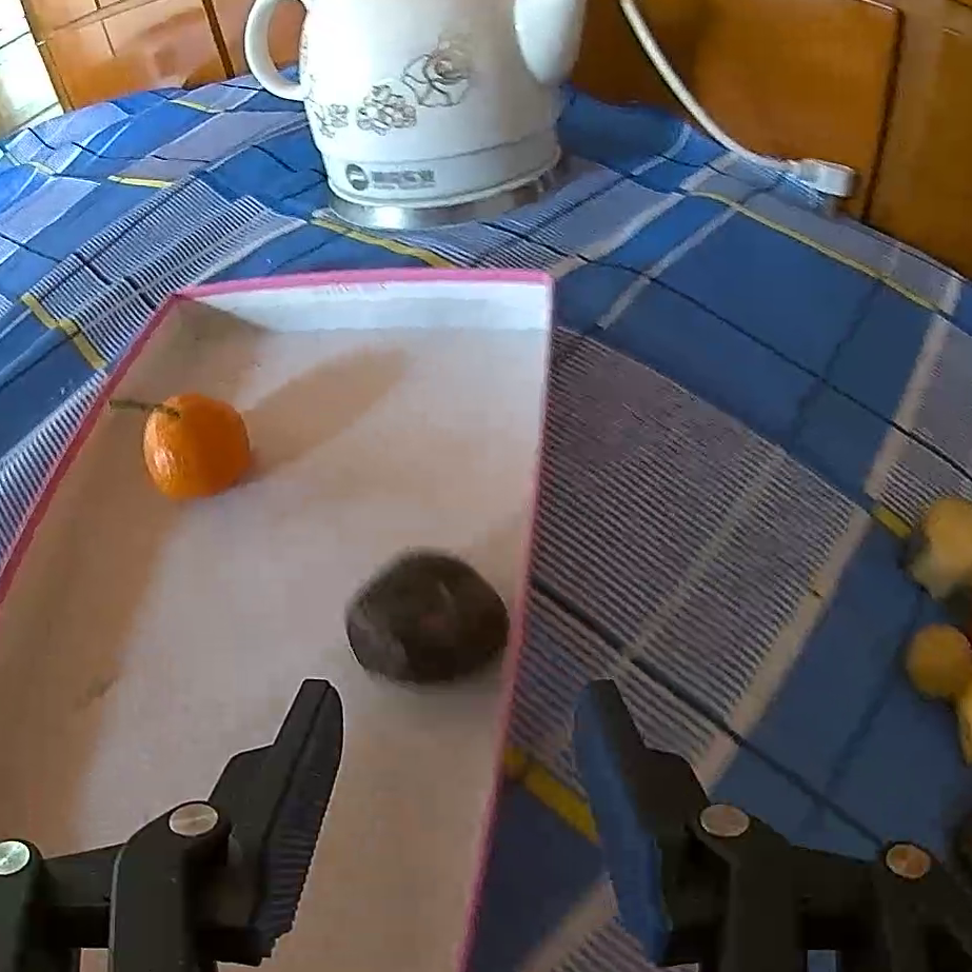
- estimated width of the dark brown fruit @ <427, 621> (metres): 0.041
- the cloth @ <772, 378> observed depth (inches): 9.5
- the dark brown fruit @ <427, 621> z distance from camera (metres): 0.170
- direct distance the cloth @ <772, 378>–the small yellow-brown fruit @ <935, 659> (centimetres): 13.4
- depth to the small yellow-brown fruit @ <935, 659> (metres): 0.159
